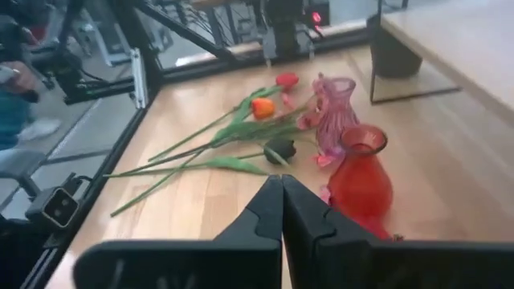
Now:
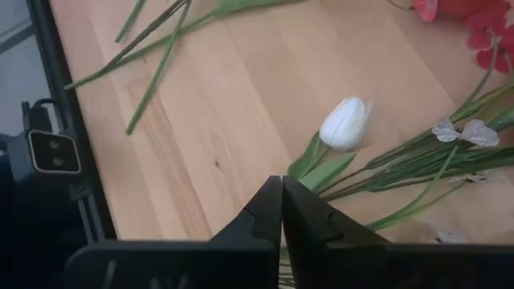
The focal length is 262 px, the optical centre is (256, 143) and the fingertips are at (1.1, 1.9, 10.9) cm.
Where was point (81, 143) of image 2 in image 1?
[82, 212]
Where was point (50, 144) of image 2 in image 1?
[62, 201]
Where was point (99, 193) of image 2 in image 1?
[61, 251]
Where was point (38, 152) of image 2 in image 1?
[51, 202]
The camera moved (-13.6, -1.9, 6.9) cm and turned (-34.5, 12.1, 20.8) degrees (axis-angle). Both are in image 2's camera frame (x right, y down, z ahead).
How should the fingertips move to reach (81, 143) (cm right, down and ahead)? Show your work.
In image 1: (82, 212)
Lens distortion: small
Corrected for the turn = (82, 212) rotated by (34.5, -12.1, -20.8) degrees = (13, 128)
Shift in x = 13 − 81 = -68 px
Pixels from centre = 13 − 256 = -243 px
Depth = (focal length × move right − pixels from centre × move ahead) ÷ shift = (262 × (-13.6) − (-243) × 6.9) ÷ (-68) = (-3563.2 − (-1676.7)) ÷ (-68) = -1886.5 ÷ (-68) = 27.7 cm
Right of the camera ≈ -18.7 cm
Down from the camera ≈ 0.0 cm
Offset = (right, down, depth) − fingertips = (-18.7, 0.0, 27.7) − (1.1, 1.9, 10.9) = (-19.8, -1.9, 16.8) cm
Between the fingers? no
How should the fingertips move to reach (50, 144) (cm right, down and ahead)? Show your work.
In image 1: (62, 201)
Lens distortion: small
Corrected for the turn = (62, 201) rotated by (34.5, -12.1, -20.8) degrees = (-20, 127)
Shift in x = -20 − 50 = -70 px
Pixels from centre = -20 − 256 = -276 px
Depth = (focal length × move right − pixels from centre × move ahead) ÷ shift = (262 × (-13.6) − (-276) × 6.9) ÷ (-70) = (-3563.2 − (-1904.4)) ÷ (-70) = -1658.8 ÷ (-70) = 23.7 cm
Right of the camera ≈ -18.8 cm
Down from the camera ≈ 0.1 cm
Offset = (right, down, depth) − fingertips = (-18.8, 0.1, 23.7) − (1.1, 1.9, 10.9) = (-19.9, -1.8, 12.8) cm
Between the fingers? no
